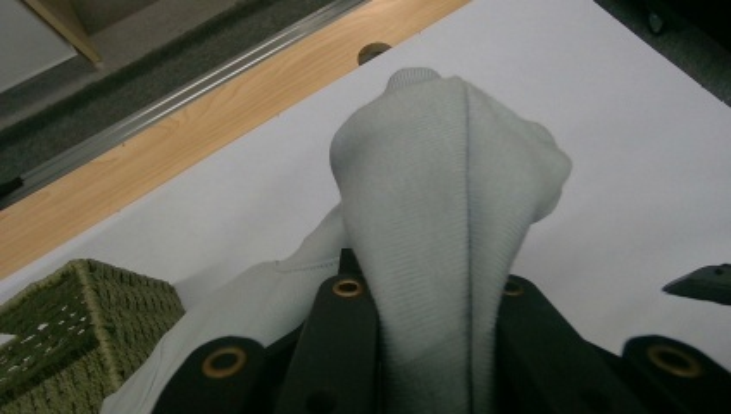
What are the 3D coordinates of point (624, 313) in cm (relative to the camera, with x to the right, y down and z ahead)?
(22.8, 9.3, 32.7)

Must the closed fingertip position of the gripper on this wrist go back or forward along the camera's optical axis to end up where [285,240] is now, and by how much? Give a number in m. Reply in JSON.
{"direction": "forward", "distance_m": 0.261}

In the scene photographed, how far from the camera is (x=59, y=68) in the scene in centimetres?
125.1

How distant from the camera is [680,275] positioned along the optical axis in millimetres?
334

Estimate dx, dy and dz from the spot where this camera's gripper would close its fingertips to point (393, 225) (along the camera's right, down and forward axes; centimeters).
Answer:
(-0.4, -0.4, -3.6)

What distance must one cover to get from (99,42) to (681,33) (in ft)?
6.306

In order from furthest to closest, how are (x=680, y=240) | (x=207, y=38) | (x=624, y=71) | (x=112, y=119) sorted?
(x=207, y=38)
(x=112, y=119)
(x=624, y=71)
(x=680, y=240)

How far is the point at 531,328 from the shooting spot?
6.6 centimetres

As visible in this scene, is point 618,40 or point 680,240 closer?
point 680,240

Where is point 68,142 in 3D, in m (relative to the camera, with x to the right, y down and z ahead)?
(-0.950, -0.208, 1.184)

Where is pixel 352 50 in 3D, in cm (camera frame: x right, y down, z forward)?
(-1.7, -19.9, 47.5)

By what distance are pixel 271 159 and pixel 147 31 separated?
124.9cm

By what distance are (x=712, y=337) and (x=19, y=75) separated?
166.8 centimetres

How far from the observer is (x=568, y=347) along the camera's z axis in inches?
2.39

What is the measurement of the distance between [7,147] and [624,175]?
64.15 inches

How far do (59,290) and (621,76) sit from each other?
22.20 inches

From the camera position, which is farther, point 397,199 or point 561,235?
point 561,235

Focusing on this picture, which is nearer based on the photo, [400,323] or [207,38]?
[400,323]

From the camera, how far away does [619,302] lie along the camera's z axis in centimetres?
33.0

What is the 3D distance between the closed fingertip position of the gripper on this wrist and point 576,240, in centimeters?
30.6

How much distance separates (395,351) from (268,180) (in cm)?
35.0

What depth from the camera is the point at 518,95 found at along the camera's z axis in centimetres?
41.1

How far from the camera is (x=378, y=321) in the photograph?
0.233 feet

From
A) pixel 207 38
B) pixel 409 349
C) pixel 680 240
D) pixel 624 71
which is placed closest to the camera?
pixel 409 349

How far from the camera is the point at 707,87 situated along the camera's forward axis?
1.078 meters

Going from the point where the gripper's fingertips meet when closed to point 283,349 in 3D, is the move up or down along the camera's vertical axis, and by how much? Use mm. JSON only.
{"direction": "down", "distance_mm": 19}

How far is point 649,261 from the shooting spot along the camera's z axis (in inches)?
13.39
